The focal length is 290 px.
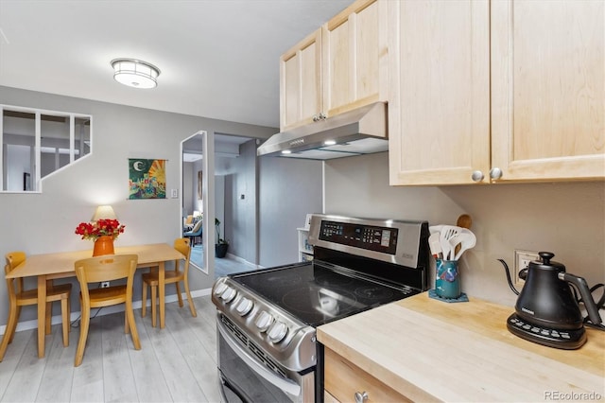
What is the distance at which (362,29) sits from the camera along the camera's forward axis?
121cm

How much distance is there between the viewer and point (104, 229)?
266cm

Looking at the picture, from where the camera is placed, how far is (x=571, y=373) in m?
0.66

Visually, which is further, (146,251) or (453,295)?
(146,251)

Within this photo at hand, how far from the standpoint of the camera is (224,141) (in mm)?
5207

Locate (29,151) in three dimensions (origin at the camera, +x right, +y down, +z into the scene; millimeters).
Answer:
(-2649, -482, 2809)

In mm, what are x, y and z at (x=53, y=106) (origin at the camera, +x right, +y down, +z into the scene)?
(-2478, -945, 2877)

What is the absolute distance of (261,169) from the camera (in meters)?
5.05

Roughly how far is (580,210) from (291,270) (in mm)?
1260

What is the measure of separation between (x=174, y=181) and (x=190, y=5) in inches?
92.3

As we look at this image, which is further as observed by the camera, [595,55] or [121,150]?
[121,150]

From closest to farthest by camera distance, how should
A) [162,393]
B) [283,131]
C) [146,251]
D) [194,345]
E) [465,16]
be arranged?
[465,16]
[283,131]
[162,393]
[194,345]
[146,251]

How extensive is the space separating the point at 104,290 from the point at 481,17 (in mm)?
3072

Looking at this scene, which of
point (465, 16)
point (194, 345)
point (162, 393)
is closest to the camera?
point (465, 16)

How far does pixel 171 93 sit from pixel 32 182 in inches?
63.3

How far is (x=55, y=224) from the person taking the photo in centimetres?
289

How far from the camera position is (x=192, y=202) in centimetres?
848

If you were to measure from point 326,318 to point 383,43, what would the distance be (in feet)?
3.42

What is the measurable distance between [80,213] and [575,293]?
3802mm

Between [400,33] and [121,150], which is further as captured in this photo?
[121,150]

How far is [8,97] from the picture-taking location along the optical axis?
269 centimetres

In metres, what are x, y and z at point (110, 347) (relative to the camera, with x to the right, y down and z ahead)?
(-1.62, 1.23, 2.43)

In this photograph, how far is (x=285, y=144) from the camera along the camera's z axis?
1.37 m
